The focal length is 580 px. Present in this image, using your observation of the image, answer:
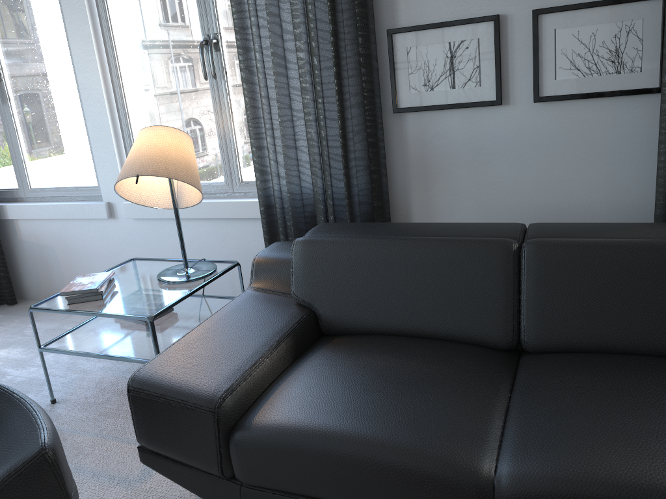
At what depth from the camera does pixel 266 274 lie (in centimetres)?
205

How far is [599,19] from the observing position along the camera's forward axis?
6.50 ft

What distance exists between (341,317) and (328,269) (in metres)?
0.16

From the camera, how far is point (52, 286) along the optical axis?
3.43 m

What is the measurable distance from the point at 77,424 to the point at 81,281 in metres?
0.54

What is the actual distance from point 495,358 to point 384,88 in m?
1.21

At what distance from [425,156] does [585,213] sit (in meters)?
0.65

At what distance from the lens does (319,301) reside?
6.15ft

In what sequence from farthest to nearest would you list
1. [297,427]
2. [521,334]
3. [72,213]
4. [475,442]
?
1. [72,213]
2. [521,334]
3. [297,427]
4. [475,442]

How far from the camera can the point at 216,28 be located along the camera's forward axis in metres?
2.59

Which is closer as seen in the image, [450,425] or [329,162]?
[450,425]

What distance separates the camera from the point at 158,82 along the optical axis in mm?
2822

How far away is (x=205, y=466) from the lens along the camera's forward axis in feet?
4.78

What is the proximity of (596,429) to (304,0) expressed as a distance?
1.83 metres

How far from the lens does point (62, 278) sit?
11.1ft

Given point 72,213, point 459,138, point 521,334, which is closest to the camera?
point 521,334

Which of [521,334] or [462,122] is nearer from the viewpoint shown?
[521,334]

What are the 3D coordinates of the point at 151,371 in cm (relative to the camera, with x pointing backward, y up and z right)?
(-152, -38, -48)

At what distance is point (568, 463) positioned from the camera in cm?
113

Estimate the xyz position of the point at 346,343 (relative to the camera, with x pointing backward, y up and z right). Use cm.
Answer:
(-177, -36, 4)

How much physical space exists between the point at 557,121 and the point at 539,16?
379mm

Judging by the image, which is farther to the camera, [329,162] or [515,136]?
[329,162]

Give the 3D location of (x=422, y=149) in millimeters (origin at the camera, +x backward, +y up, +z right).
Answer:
(-2355, 314, 365)
